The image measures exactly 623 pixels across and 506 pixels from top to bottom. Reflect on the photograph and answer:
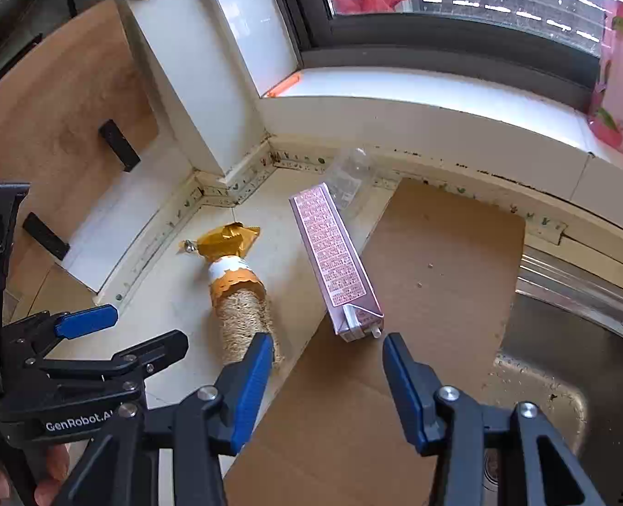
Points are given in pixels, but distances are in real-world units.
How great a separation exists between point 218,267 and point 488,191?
12.27 inches

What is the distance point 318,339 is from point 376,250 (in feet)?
0.36

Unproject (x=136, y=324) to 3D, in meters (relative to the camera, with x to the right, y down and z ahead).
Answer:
(-0.254, 0.100, 0.340)

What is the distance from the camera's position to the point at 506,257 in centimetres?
24.0

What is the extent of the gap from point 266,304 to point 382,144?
0.24 meters

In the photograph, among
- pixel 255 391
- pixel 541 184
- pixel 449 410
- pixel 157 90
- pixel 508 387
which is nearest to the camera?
pixel 449 410

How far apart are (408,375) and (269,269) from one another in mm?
254

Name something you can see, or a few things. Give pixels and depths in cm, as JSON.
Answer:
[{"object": "loofah roll", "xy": [241, 313], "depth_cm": 24.9}, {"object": "pink carton", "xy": [335, 267], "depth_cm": 21.9}]

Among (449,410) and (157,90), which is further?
(157,90)

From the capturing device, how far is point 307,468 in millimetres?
186

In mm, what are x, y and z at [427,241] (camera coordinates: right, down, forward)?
(121, -12, 276)

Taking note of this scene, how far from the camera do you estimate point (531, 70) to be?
212 mm

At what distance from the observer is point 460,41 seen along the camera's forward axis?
26.4 cm

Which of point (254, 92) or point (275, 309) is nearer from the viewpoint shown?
point (275, 309)

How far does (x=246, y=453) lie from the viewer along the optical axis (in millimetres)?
205

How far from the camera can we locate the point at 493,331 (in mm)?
206

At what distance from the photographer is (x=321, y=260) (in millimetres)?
225

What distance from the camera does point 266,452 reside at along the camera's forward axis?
7.94 inches
